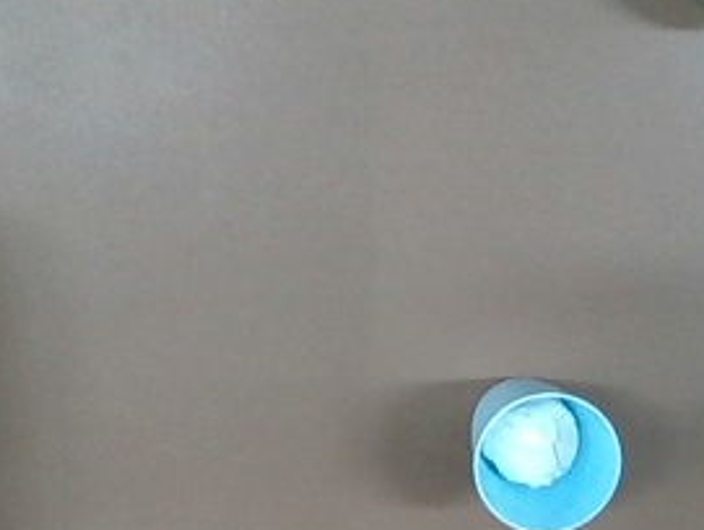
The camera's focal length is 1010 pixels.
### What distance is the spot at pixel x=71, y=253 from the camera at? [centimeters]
58.9 centimetres.

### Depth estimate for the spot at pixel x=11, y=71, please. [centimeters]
57.7 centimetres.

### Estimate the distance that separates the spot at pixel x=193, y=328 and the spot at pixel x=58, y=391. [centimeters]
9.1 centimetres.

